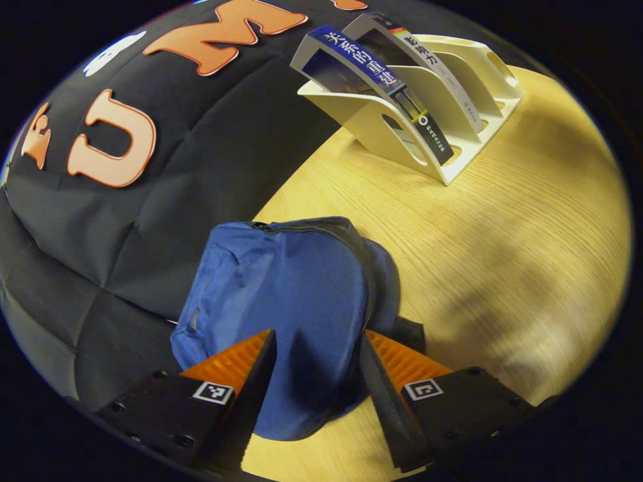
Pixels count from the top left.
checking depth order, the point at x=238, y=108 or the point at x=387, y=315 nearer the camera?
point at x=387, y=315

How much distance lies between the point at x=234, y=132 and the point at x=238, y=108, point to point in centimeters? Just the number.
7.7

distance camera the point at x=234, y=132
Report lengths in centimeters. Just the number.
45.7

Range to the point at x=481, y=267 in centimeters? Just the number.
15.7

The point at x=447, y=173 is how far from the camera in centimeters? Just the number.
21.4

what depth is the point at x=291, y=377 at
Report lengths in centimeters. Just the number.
13.3

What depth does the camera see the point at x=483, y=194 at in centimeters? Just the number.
18.5

